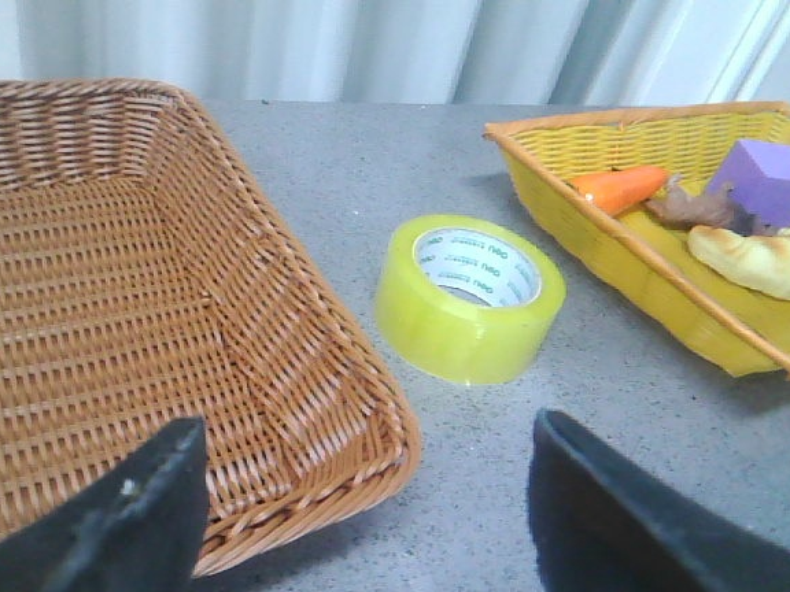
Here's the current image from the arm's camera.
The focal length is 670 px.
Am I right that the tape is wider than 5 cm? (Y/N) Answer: Y
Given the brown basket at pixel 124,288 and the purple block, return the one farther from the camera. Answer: The purple block, by depth.
